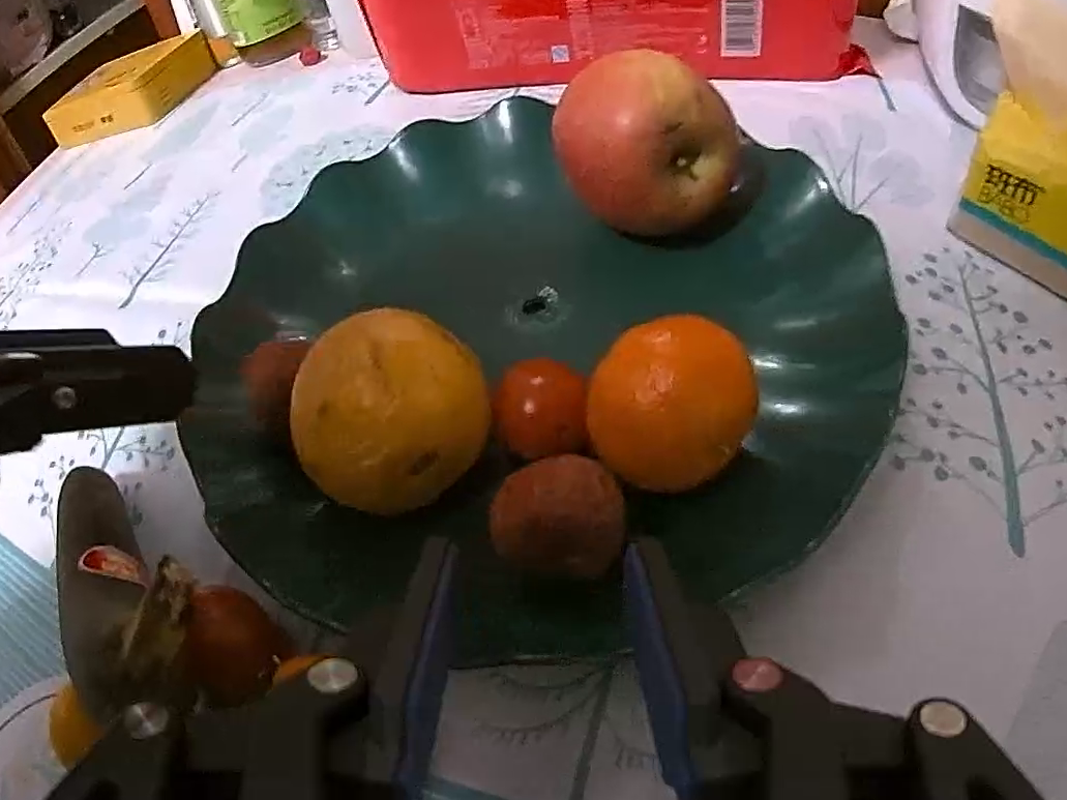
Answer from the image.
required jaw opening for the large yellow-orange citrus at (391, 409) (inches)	2.0
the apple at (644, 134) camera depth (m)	0.193
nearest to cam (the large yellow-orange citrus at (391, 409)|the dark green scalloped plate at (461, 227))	large yellow-orange citrus
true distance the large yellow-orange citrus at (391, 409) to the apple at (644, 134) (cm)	12.1
